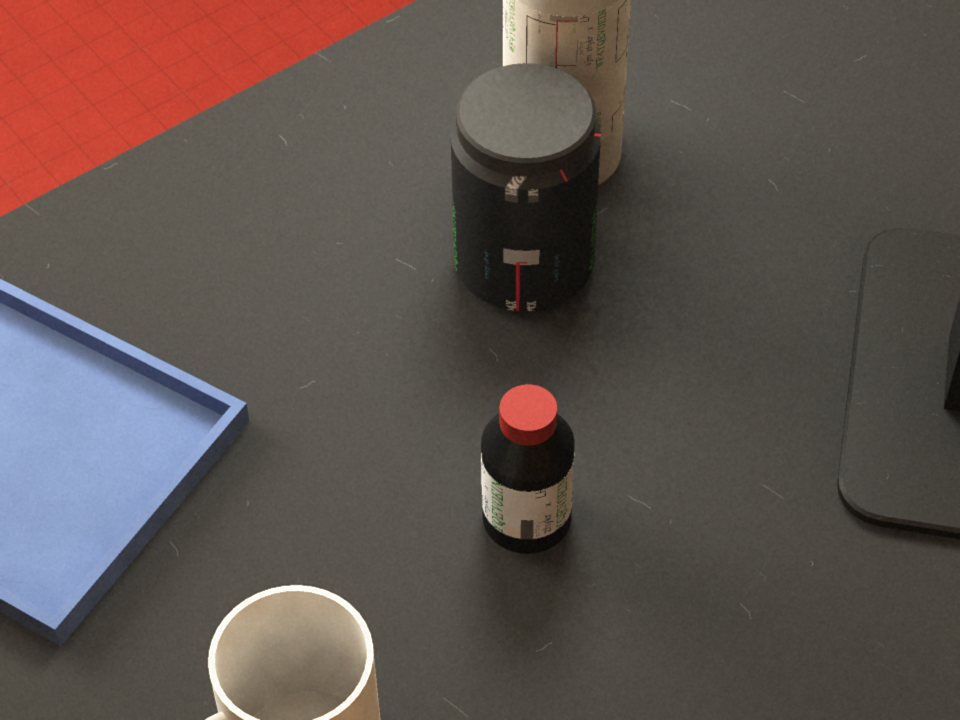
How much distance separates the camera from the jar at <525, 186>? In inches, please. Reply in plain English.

The jar at <525, 186> sits 45.5 inches from the camera.

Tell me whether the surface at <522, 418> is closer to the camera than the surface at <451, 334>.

Yes

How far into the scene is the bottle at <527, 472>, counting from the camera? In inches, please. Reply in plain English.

The camera sees the bottle at <527, 472> at a depth of 42.6 inches.

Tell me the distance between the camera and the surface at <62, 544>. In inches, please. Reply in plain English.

In camera coordinates, the surface at <62, 544> has a depth of 45.0 inches.

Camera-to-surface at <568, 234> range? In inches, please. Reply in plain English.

The surface at <568, 234> appears at a camera distance of 47.1 inches.

